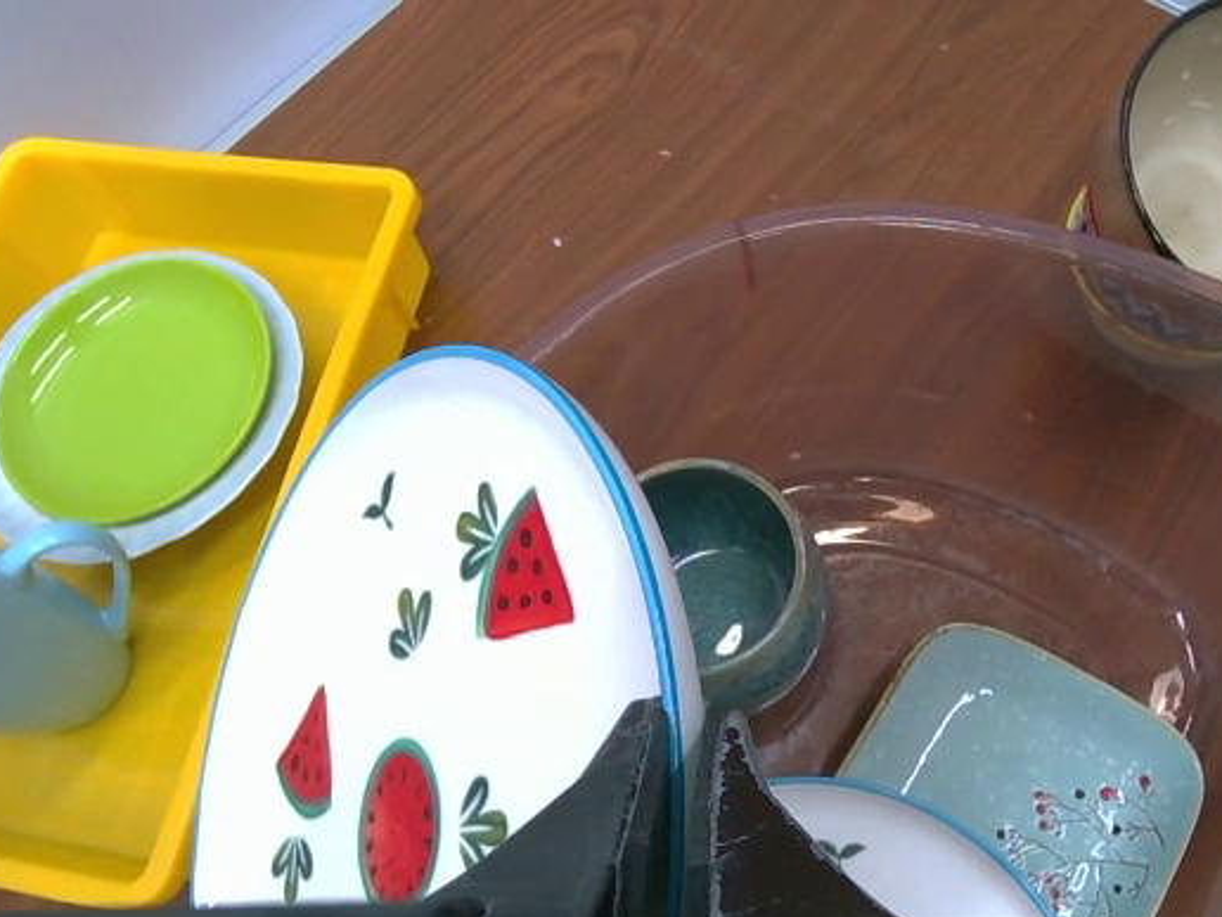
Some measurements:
I'm wondering whether the plate at x=133, y=389 is less wide than 250 mm.
Answer:
Yes.
The plate at x=133, y=389 vs the mug at x=48, y=652, which is nearer the lens? Reply in plain English.
Answer:
The mug is closest.
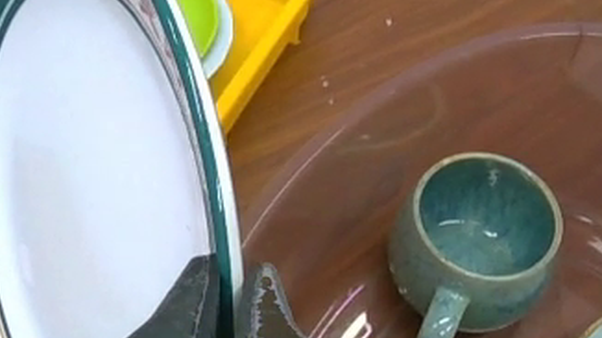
I'm wondering whether the mug at x=477, y=226 is less wide than 50 mm.
Answer:
No.
The green-bordered plate vs the mug at x=477, y=226, which is nearer the lens? Reply in plain English.
Answer:
The green-bordered plate is closest.
